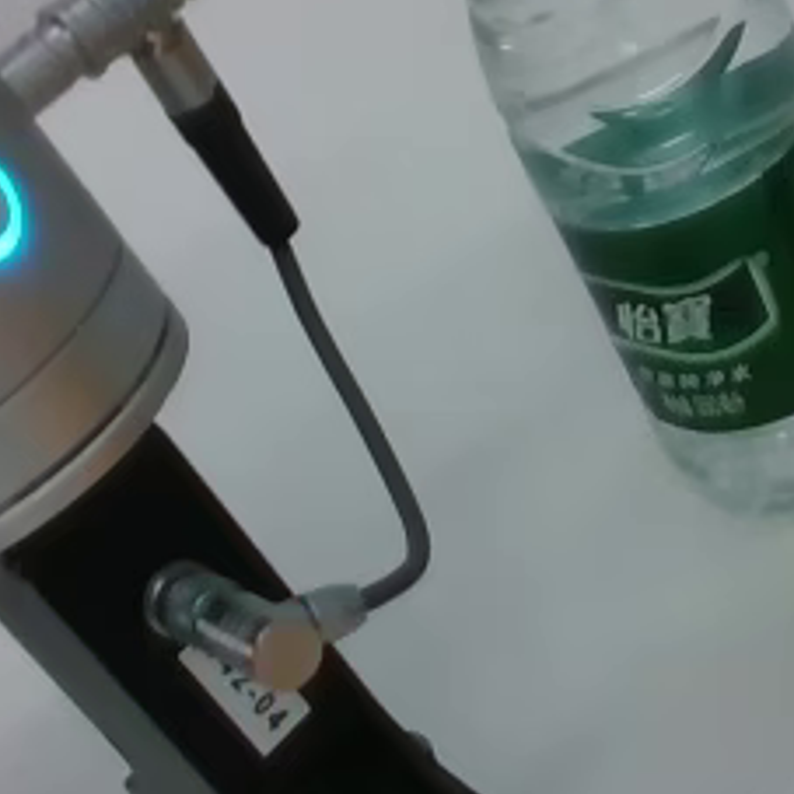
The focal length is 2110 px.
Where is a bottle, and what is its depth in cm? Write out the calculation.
Position in the image: (648, 75)
Opposite edges: (512, 141), (791, 21)
Apparent size = sqrt((791 - 512)^2 + (141 - 21)^2) = 304 px
Actual size: about 5.7 cm
Distance from the camera = focal length * actual size / apparent size = 2110 * 5.7 / 304 = 39.6 cm
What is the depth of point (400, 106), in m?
0.669
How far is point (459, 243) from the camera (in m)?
0.591
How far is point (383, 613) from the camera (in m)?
0.481
